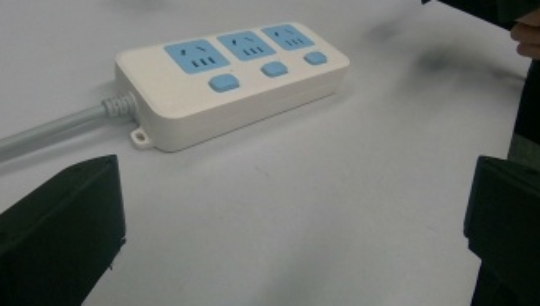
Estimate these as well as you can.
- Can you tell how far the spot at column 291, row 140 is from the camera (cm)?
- approximately 24.3 cm
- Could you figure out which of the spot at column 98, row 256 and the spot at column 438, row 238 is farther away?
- the spot at column 438, row 238
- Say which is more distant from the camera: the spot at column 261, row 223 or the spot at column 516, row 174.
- the spot at column 261, row 223
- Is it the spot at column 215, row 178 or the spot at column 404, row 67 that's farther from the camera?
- the spot at column 404, row 67
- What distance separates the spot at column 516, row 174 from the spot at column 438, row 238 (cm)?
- approximately 15.3 cm
